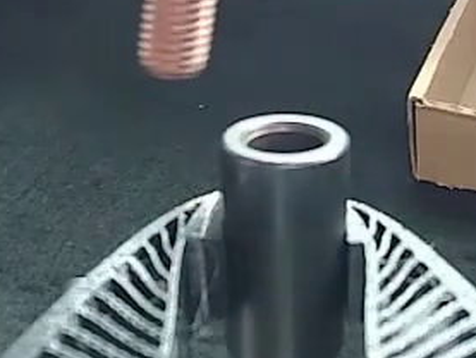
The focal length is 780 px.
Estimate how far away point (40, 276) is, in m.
0.309
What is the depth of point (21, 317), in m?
0.291
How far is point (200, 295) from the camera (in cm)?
11.6
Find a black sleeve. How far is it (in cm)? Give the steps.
Pixel: (284, 240)
Endpoints: (224, 244), (346, 244)
Span in the image = 346 - 224 = 122 px
Actual span: about 1.9 cm
Depth = focal length * actual span / span in the image = 780 * 1.9 / 122 = 12.1 cm
